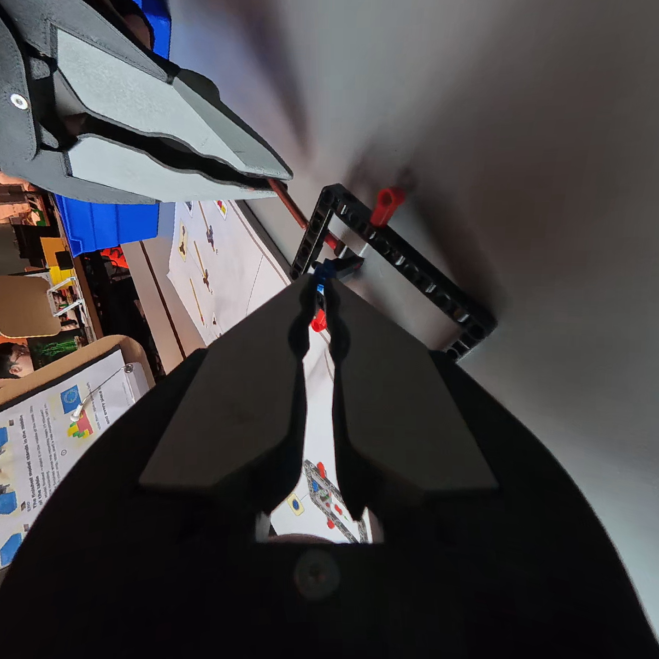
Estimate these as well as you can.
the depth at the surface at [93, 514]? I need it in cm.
Approximately 6 cm.
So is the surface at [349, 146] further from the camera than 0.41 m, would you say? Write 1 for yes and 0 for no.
0
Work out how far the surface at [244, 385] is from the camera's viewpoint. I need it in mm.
Approximately 84 mm.
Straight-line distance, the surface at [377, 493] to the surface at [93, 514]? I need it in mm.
Approximately 48 mm.
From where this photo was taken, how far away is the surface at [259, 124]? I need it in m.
Approximately 0.24 m.
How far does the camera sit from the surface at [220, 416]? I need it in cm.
Approximately 8 cm.
